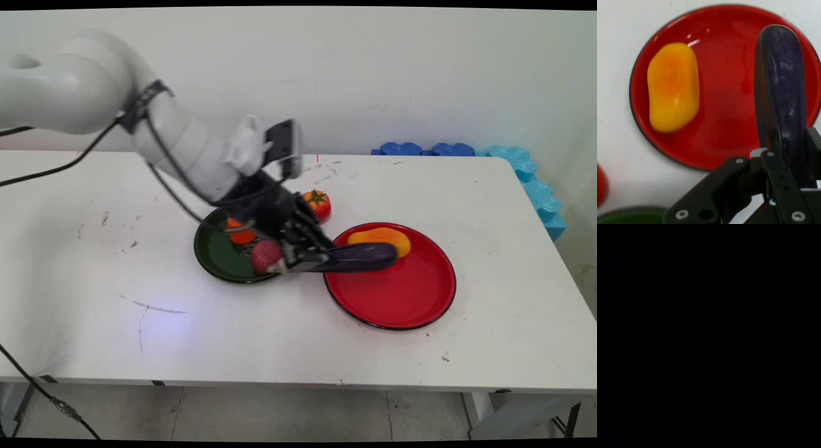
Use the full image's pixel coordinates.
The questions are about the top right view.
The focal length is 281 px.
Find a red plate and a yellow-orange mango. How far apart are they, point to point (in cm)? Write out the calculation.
Red plate: pixel (727, 126), depth ≈ 37.0 cm
Yellow-orange mango: pixel (672, 86), depth ≈ 34.0 cm
Gap in the image plane ≈ 8.1 cm
Depth gap = 37.0 − 34.0 = 3.0 cm
Straight-line distance = √(gap in the image plane² + depth gap²) = √(8.1² + 3.0²) = 8.6 cm
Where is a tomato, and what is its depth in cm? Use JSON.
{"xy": [601, 184], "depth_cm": 31.2}
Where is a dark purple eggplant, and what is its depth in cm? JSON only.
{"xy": [781, 88], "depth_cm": 19.6}
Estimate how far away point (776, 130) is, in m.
0.19
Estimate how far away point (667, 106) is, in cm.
33.1
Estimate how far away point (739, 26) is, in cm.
42.1
